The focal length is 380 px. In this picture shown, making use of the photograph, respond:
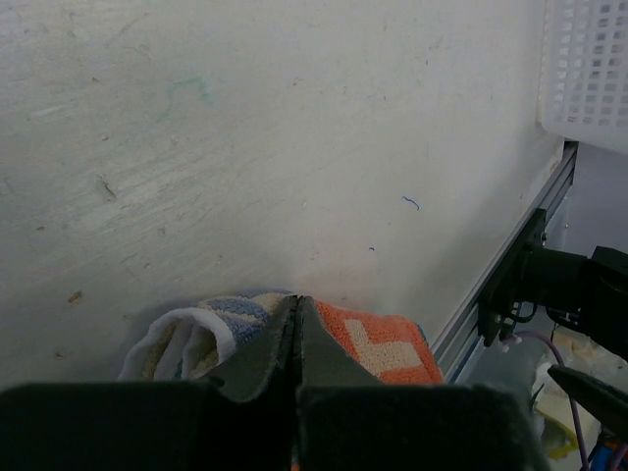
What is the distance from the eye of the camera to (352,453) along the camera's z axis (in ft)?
0.098

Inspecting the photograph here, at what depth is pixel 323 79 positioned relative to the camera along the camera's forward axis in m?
0.153

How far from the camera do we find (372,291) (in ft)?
0.705

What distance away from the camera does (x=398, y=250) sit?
0.229 m

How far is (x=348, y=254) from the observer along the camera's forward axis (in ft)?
0.624

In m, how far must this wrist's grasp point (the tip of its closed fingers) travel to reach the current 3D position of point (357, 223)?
0.060

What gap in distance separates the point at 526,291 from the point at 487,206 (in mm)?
133

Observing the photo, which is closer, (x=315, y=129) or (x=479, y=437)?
(x=479, y=437)

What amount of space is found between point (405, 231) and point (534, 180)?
0.308m

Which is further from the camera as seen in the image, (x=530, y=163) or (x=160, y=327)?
(x=530, y=163)

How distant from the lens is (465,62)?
0.815ft

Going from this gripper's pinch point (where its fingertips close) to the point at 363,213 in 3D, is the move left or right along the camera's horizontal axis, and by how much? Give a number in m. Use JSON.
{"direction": "right", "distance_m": 0.030}

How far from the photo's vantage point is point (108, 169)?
0.325 feet

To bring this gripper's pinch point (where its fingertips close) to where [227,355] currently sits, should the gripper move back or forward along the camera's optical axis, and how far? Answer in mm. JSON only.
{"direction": "back", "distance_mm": 46}

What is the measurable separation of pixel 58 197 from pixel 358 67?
129 millimetres

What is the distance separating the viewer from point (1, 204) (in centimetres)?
8.4

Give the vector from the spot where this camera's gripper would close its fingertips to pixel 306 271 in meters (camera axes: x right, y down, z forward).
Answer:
(0.002, -0.010, 0.020)

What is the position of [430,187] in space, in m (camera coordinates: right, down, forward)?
(0.071, -0.033, 0.246)

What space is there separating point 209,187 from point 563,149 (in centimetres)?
63.5

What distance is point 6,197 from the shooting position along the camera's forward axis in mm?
84

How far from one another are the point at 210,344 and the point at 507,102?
0.322 meters

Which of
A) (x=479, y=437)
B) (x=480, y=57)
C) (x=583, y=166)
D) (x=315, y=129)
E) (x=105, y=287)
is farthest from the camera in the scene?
(x=583, y=166)

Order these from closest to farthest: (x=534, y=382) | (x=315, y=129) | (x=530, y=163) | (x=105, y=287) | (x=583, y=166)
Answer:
(x=105, y=287), (x=315, y=129), (x=530, y=163), (x=583, y=166), (x=534, y=382)

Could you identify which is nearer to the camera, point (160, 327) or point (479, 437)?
point (479, 437)

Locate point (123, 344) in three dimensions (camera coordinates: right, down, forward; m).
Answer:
(-0.058, 0.031, 0.111)

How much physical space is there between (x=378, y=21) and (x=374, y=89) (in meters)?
0.029

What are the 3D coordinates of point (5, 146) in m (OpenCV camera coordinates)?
(-0.069, -0.020, 0.082)
